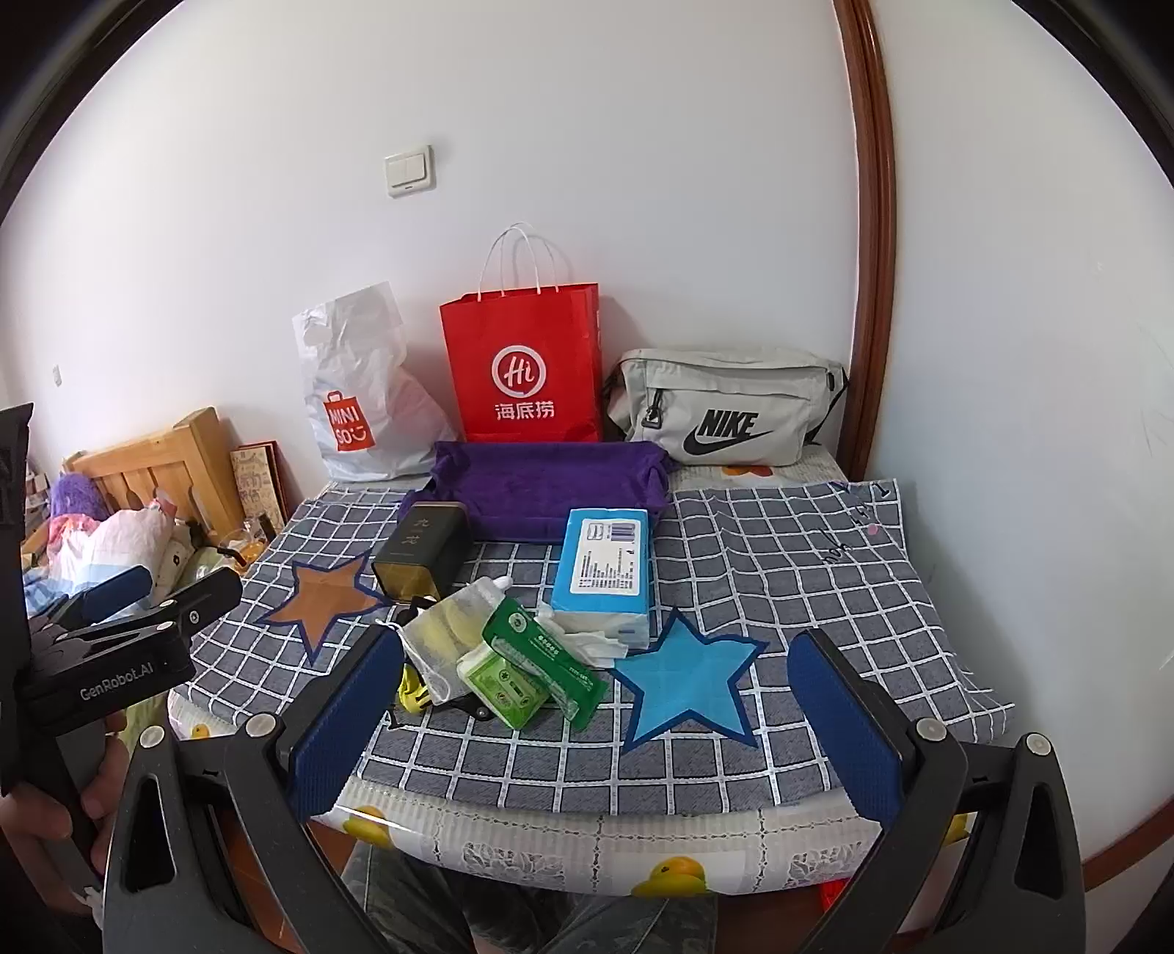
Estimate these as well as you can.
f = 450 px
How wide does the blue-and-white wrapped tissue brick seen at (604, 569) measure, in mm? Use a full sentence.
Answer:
The width of the blue-and-white wrapped tissue brick seen at (604, 569) is 89 millimetres.
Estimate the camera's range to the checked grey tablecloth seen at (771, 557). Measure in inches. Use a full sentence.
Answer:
The z-distance from the camera to the checked grey tablecloth seen at (771, 557) is 20.0 inches.
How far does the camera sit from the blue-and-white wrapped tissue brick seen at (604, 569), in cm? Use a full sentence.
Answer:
Measured from the camera, the blue-and-white wrapped tissue brick seen at (604, 569) is 43.2 centimetres away.
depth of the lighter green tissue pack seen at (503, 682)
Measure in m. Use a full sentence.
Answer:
In camera coordinates, the lighter green tissue pack seen at (503, 682) has a depth of 0.328 metres.
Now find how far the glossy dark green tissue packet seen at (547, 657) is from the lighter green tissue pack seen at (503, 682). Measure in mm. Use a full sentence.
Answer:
The distance separating the lighter green tissue pack seen at (503, 682) and the glossy dark green tissue packet seen at (547, 657) is roughly 44 millimetres.
